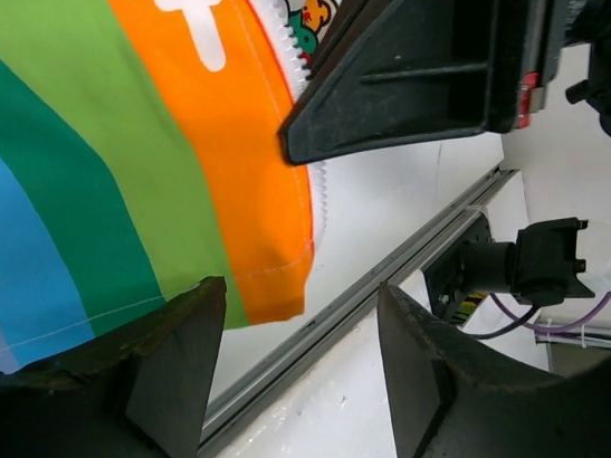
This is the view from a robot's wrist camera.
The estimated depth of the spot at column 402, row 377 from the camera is one hundred one millimetres.
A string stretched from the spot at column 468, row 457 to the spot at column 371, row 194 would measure three hundred sixty-six millimetres.
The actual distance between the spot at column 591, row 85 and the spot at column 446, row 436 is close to two hundred twenty-seven millimetres.
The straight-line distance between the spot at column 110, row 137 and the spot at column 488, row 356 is one hundred twenty millimetres.
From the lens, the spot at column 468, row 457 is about fifty-nine millimetres away.
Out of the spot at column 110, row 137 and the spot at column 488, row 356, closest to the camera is the spot at column 488, row 356.
